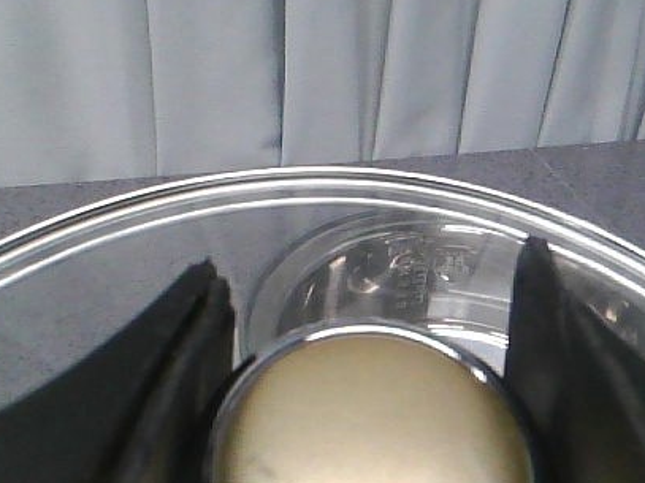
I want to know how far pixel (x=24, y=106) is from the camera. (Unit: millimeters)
approx. 683 mm
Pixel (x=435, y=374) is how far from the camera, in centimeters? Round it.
approx. 10 cm
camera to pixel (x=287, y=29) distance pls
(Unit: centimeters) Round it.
approx. 67 cm
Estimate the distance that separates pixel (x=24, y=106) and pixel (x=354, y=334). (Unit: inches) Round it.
approx. 25 in
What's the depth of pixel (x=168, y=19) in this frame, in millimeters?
approx. 652 mm
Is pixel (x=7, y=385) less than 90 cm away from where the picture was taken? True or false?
true
